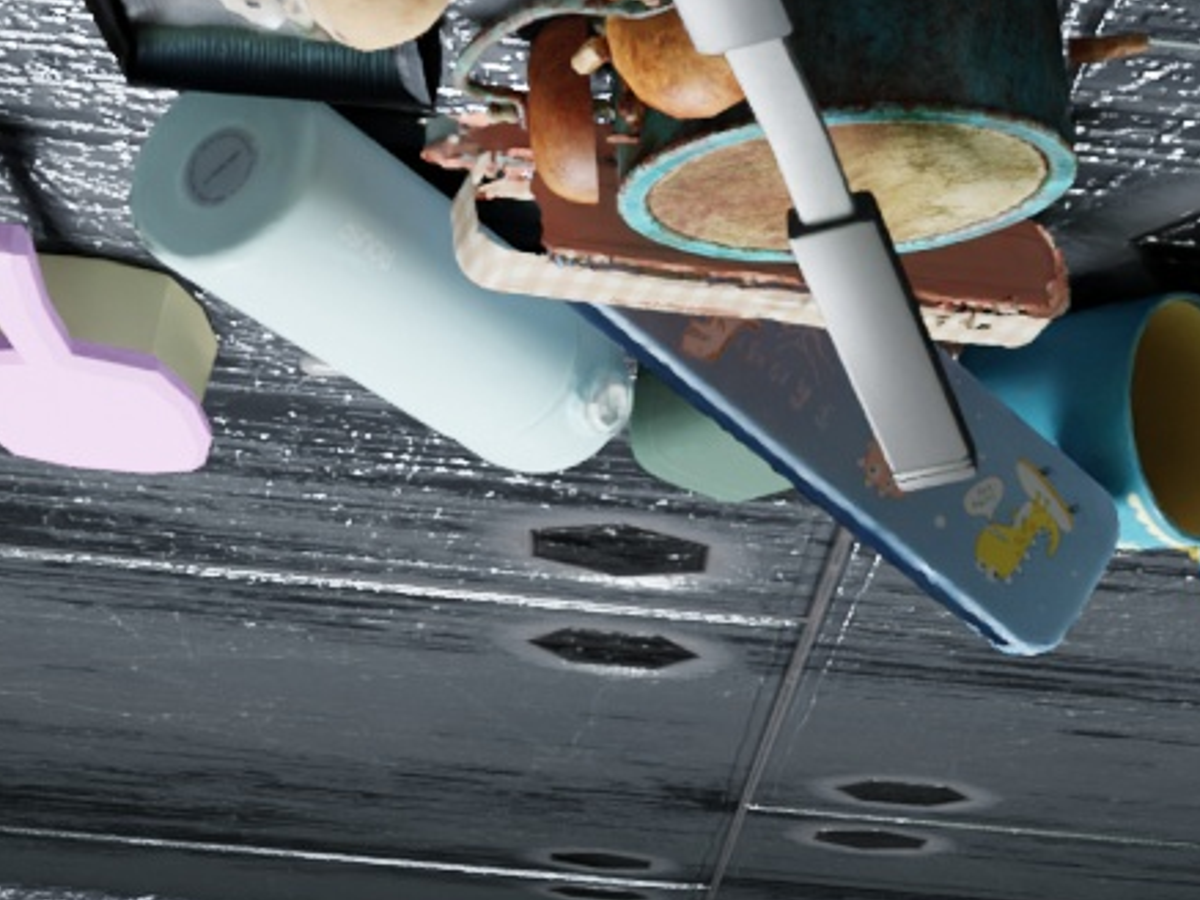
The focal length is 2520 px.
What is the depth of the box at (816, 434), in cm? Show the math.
Edge pixels: (592, 307), (1040, 654)
Real size parallel to the image plane ≈ 17.3 cm
Size in pixels = √((1040 - 592)² + (654 - 307)²) = 567 px
Depth = focal length · real size / size in pixels = 2520 · 17.3 / 567 = 76.9 cm
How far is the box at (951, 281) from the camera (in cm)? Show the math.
Edge pixels: (453, 195), (1055, 318)
Real size parallel to the image plane ≈ 17.4 cm
Size in pixels = √((1055 - 453)² + (318 - 195)²) = 614 px
Depth = focal length · real size / size in pixels = 2520 · 17.4 / 614 = 71.4 cm
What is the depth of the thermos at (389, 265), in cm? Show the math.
Edge pixels: (154, 125), (611, 442)
Real size parallel to the image plane ≈ 17.9 cm
Size in pixels = √((611 - 154)² + (442 - 125)²) = 556 px
Depth = focal length · real size / size in pixels = 2520 · 17.9 / 556 = 81.1 cm
